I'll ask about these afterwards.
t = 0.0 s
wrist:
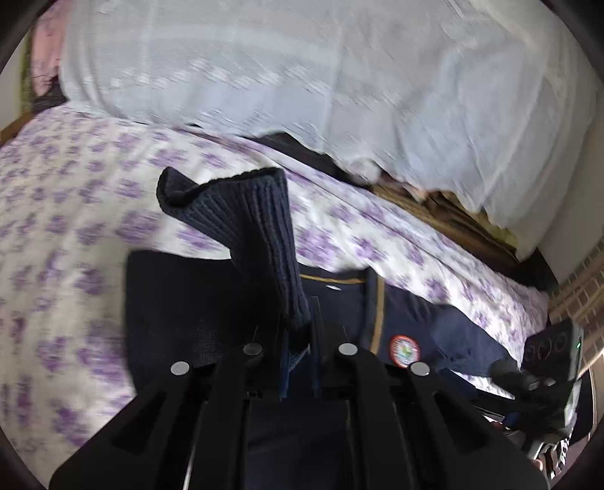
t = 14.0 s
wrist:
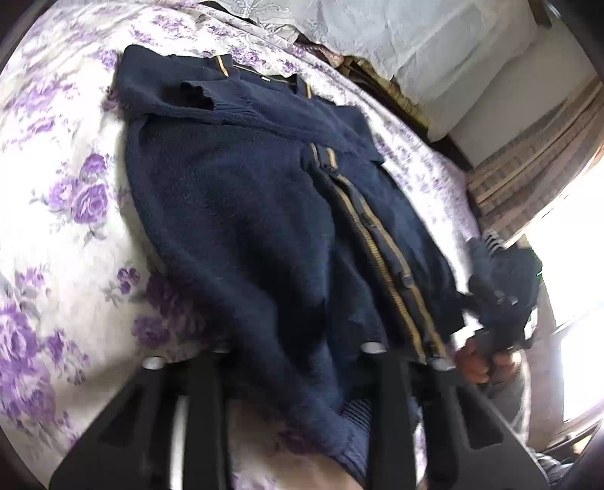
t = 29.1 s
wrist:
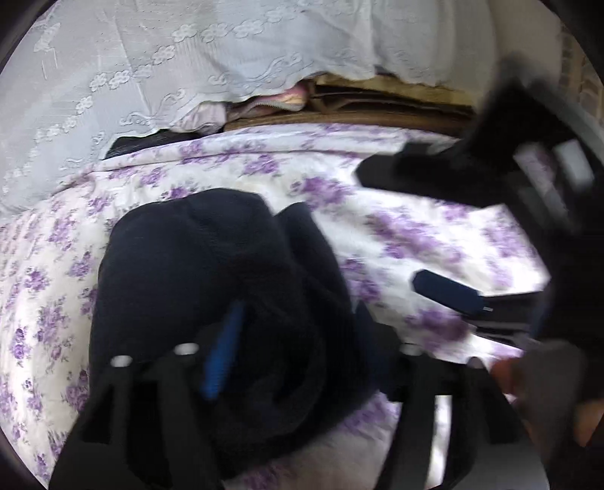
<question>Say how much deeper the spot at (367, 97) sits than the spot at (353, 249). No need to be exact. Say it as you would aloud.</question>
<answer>Seven inches.</answer>
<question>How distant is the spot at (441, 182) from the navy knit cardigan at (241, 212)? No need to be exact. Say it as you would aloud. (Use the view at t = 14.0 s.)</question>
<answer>Twenty-five inches.</answer>
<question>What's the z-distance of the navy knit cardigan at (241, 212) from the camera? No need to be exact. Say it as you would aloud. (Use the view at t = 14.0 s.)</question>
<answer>Five inches.</answer>
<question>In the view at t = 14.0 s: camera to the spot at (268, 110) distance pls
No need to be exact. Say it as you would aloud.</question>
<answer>Seven inches.</answer>
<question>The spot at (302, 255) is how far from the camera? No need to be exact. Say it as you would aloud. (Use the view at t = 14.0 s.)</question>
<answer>Five inches.</answer>
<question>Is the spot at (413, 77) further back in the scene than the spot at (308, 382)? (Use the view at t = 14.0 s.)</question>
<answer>Yes.</answer>
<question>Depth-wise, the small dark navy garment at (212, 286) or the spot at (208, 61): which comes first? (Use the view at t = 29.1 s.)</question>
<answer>The small dark navy garment at (212, 286).</answer>
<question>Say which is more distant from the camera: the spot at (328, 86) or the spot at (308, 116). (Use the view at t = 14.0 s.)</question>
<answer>The spot at (328, 86).</answer>
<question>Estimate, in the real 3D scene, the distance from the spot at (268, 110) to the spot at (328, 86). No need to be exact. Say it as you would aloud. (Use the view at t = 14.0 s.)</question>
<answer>Eleven inches.</answer>
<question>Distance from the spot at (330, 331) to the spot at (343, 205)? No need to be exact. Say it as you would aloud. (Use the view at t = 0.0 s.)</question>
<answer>Fourteen inches.</answer>
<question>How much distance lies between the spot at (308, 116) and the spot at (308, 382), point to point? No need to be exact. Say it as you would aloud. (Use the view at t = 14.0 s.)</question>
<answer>Ten inches.</answer>
